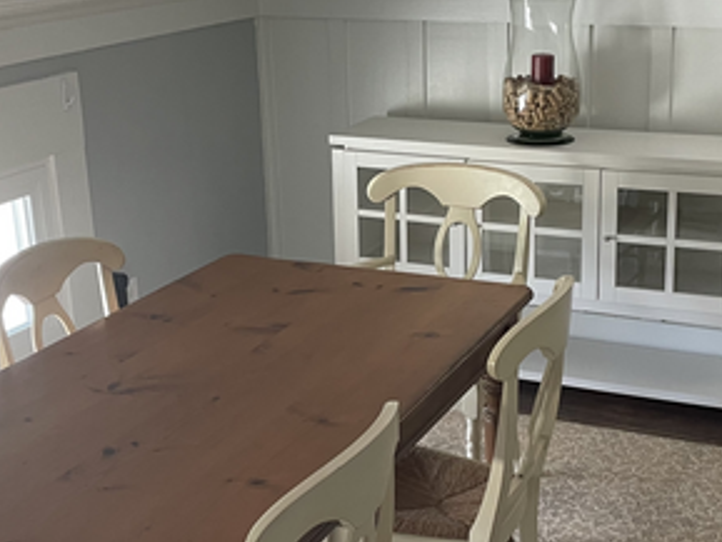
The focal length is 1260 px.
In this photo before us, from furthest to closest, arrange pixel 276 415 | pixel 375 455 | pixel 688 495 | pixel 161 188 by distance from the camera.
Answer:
pixel 161 188
pixel 688 495
pixel 276 415
pixel 375 455

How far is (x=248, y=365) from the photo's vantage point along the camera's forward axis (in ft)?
7.79

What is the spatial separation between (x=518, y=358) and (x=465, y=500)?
46 centimetres

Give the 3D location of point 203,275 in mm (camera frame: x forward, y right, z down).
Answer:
(2960, -368, 11)

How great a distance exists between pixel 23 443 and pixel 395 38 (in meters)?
2.53

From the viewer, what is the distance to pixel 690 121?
12.9 ft

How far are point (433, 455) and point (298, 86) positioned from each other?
2.15m

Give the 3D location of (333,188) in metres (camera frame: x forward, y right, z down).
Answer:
(4.22, -0.09, -0.28)

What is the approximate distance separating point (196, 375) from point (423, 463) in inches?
22.2

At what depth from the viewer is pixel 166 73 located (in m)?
4.04

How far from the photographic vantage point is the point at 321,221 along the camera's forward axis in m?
4.66

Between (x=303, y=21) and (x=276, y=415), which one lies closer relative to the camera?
(x=276, y=415)

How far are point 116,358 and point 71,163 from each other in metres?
1.34

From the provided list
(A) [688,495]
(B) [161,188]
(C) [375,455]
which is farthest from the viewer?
(B) [161,188]

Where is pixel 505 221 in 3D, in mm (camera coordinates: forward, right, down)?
(3942, 453, -156)

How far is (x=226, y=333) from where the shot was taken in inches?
101

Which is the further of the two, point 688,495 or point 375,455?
point 688,495

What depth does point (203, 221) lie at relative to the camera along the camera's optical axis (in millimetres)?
4333

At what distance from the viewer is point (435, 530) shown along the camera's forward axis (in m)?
2.40

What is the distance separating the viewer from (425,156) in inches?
154

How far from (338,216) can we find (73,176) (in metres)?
0.89

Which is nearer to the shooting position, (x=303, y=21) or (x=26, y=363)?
(x=26, y=363)

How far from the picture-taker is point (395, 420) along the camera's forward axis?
1.76 meters
